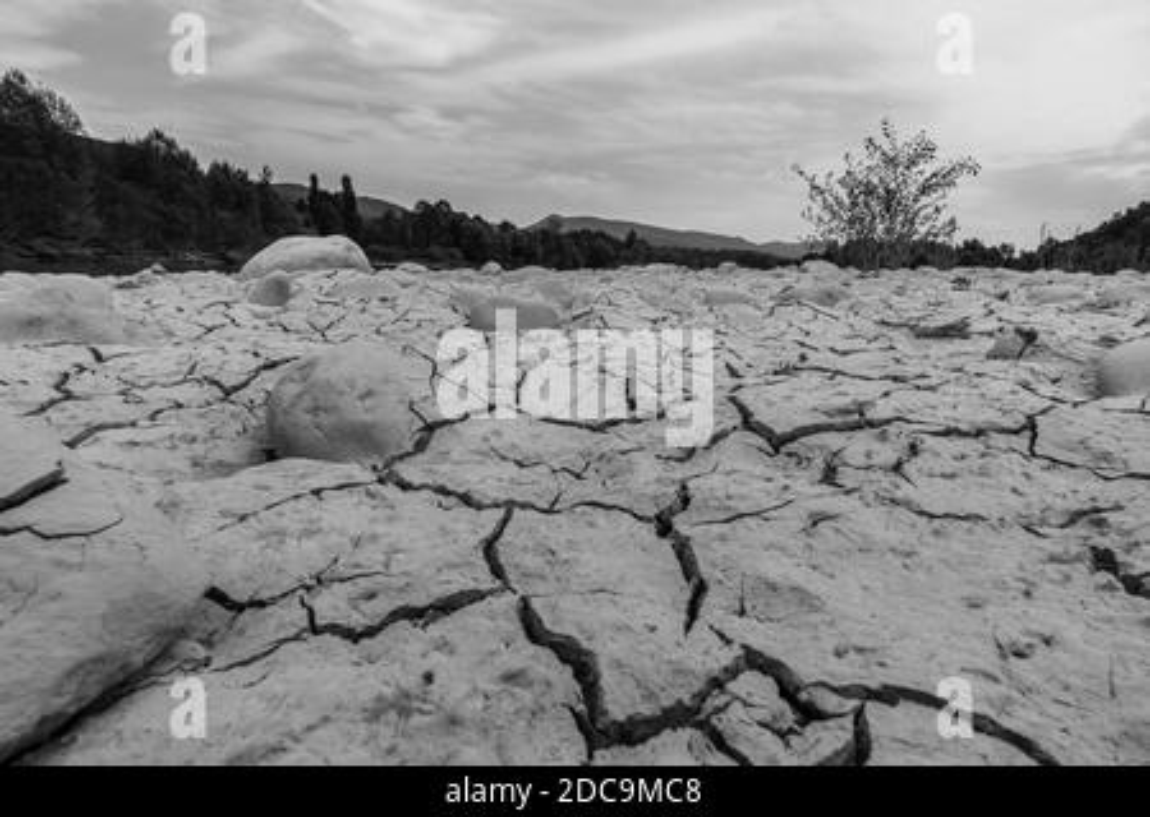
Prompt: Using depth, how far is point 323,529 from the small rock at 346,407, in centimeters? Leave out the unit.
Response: 17.7

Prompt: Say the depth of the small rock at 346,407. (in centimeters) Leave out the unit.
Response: 124.8

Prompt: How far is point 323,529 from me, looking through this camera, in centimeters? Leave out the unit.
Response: 113.4

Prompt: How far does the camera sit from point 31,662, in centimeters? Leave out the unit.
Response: 98.7

